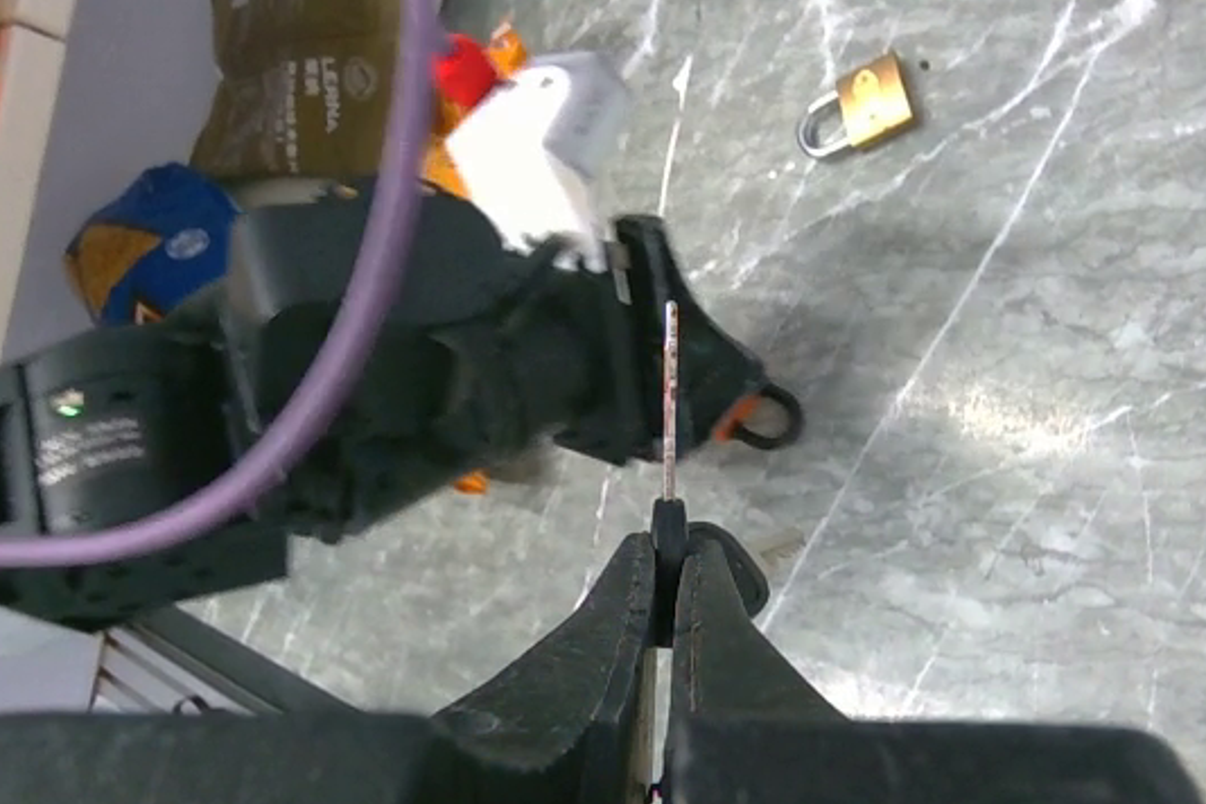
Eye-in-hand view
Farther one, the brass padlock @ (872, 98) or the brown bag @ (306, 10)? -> The brown bag.
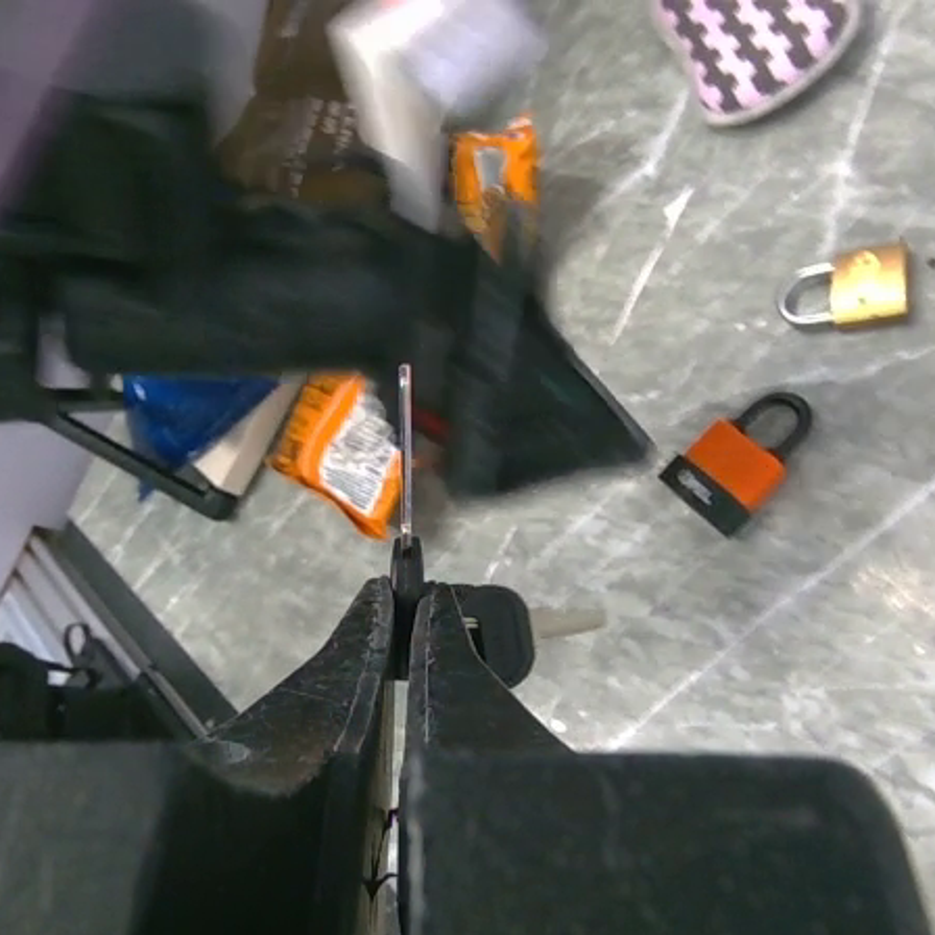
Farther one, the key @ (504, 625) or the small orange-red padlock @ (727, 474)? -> The small orange-red padlock.
